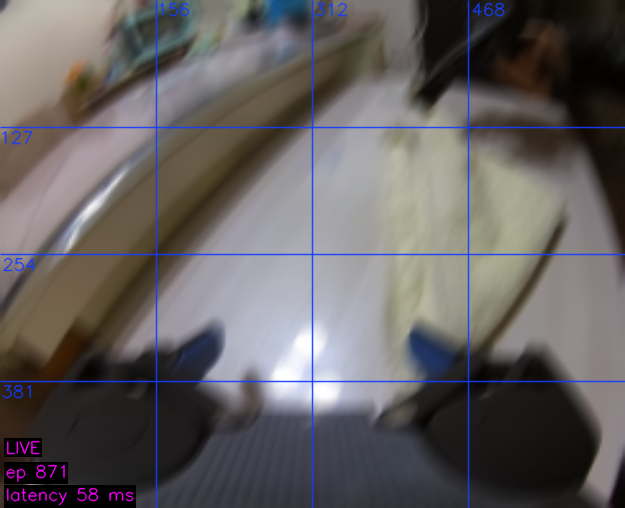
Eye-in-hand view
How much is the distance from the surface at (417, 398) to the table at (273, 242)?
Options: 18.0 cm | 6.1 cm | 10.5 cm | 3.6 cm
18.0 cm

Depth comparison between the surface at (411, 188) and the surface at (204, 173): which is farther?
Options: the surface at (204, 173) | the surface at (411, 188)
the surface at (204, 173)

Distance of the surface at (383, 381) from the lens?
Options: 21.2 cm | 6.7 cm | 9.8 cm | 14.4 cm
14.4 cm

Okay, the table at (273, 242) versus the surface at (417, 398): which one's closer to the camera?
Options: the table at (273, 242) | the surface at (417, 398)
the surface at (417, 398)

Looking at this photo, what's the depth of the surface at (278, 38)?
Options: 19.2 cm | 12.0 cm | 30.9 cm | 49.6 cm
49.6 cm

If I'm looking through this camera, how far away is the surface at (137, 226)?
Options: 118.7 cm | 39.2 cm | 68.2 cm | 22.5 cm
22.5 cm

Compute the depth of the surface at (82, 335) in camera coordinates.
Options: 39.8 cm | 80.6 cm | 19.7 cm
19.7 cm

